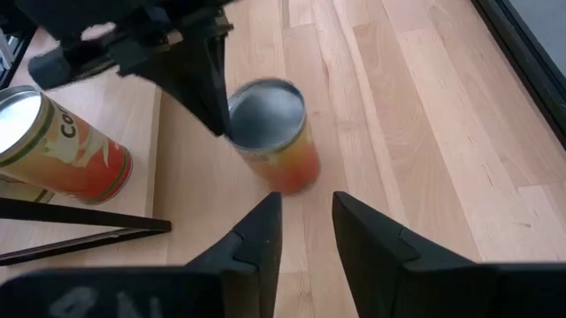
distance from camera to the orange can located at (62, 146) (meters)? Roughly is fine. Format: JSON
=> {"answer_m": 0.22}
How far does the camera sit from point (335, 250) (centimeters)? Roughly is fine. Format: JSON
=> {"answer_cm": 26}
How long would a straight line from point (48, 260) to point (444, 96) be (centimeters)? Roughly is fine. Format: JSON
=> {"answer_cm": 46}
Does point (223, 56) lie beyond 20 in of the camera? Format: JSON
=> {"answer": false}
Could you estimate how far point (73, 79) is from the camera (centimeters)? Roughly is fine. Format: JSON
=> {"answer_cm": 18}
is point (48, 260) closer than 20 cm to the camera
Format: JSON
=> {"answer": false}
